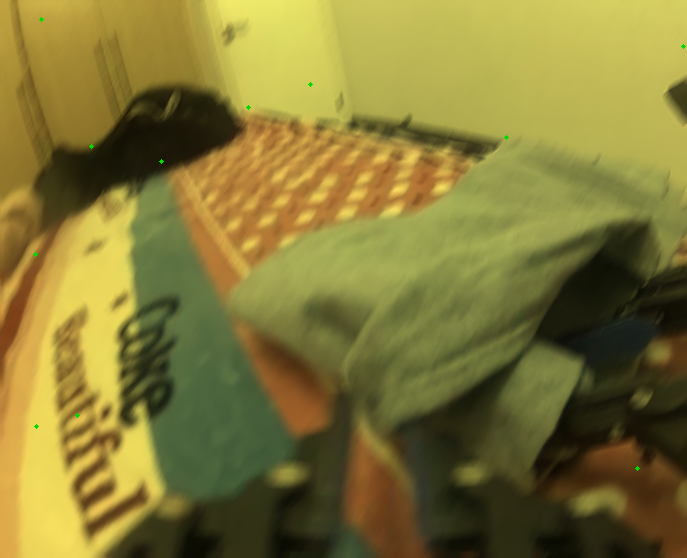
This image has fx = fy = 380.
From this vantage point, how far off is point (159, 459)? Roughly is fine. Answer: 18 cm
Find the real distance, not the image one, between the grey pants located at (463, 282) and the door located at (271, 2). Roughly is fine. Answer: 278 cm
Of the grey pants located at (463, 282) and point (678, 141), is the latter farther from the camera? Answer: yep
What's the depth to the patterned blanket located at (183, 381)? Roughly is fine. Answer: 22 cm
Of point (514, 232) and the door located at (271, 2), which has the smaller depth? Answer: point (514, 232)
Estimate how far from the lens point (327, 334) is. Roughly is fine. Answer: 15 cm
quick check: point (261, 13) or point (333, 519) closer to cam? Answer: point (333, 519)
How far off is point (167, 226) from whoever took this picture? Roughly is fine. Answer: 46 cm
